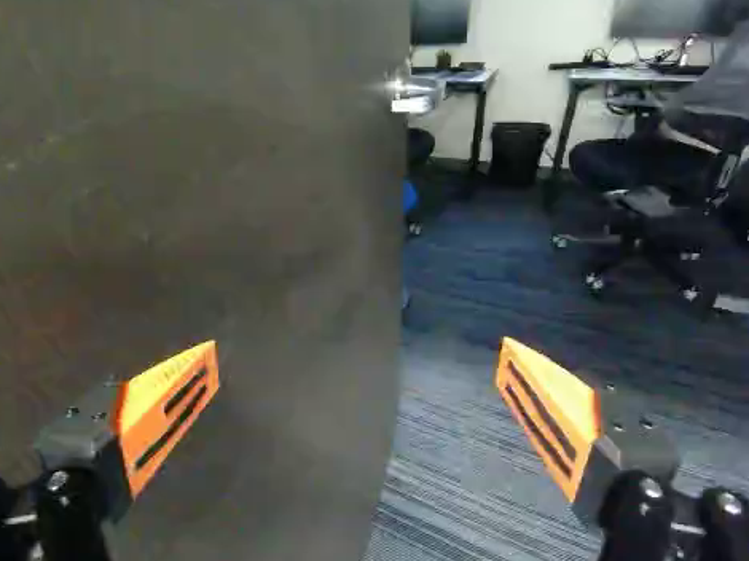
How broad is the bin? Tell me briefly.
Best guess: 0.32 meters.
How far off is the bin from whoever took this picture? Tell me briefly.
2.57 meters.
